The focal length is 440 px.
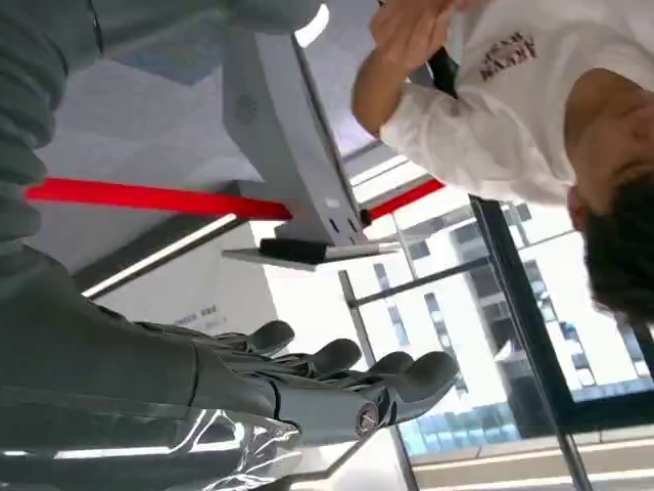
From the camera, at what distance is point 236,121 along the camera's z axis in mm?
1341

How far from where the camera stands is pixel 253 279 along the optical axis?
3340 mm

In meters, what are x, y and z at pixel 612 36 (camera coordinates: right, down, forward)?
(0.379, -0.278, 0.573)

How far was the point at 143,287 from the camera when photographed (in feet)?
12.696

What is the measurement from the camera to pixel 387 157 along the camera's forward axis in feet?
12.069

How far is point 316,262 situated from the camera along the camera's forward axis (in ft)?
3.498

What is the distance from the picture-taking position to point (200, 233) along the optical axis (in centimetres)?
358.2

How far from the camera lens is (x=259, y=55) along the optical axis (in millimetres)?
1293

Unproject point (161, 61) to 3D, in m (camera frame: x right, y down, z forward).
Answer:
(-0.683, -0.760, 1.845)

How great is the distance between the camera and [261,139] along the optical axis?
1293 millimetres

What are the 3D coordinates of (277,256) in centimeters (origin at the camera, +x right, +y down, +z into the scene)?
(-12.4, 2.7, 111.6)

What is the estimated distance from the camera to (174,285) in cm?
370.6
